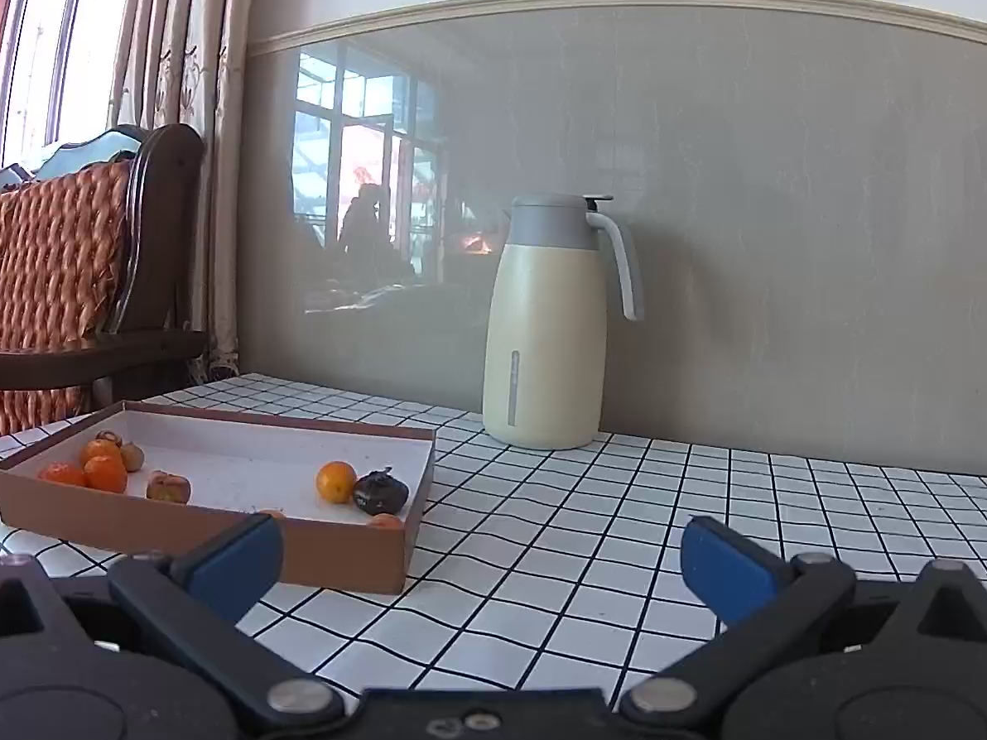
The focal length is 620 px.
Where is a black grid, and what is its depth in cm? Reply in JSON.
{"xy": [546, 576], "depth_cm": 40.1}
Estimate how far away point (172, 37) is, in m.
0.86
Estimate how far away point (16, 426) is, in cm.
87.2
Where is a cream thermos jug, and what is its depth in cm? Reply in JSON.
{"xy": [546, 310], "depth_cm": 63.9}
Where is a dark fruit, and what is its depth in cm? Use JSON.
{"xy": [376, 493], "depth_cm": 47.0}
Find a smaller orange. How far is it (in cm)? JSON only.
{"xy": [105, 471], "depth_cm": 43.3}
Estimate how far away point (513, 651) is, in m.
0.32
